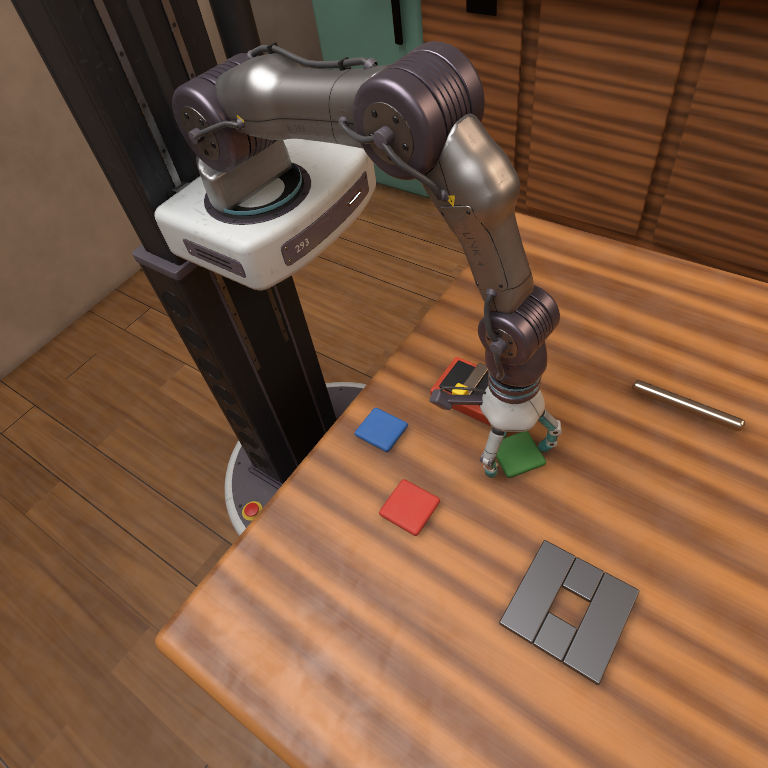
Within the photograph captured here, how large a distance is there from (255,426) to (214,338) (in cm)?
25.5

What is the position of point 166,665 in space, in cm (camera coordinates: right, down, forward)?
(-51.4, 66.6, 139.9)

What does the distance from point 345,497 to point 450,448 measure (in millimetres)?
158

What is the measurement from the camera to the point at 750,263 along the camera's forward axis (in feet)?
6.007

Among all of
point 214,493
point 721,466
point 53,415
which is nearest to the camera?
point 721,466

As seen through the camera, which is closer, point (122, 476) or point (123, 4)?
point (123, 4)

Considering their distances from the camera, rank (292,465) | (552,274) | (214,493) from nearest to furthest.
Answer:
(552,274), (292,465), (214,493)

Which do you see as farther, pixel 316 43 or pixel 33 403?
pixel 316 43

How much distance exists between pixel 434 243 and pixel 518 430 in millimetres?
1648

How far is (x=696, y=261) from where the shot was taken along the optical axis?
1.957 meters

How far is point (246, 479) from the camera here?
140.6cm

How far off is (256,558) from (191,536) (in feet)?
3.108

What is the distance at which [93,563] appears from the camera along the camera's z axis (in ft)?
5.204

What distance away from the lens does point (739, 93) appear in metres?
1.529

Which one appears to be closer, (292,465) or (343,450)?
(343,450)

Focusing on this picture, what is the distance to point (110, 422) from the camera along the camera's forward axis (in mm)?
1885

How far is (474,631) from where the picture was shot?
0.660 metres

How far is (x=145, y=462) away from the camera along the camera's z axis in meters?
1.772

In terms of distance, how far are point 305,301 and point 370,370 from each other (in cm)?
42.2

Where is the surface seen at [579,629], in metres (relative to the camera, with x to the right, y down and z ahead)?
(0.212, 0.266, 0.641)

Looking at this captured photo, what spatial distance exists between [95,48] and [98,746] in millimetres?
1379

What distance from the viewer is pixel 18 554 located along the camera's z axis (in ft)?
5.350

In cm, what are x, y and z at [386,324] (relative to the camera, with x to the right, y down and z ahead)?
(0.8, -20.2, 200.7)
